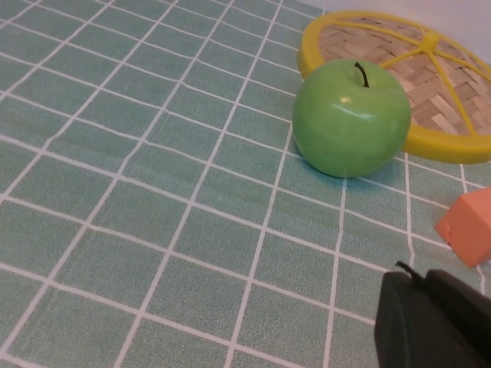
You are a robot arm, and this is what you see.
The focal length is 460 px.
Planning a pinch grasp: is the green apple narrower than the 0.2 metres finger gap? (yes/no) Yes
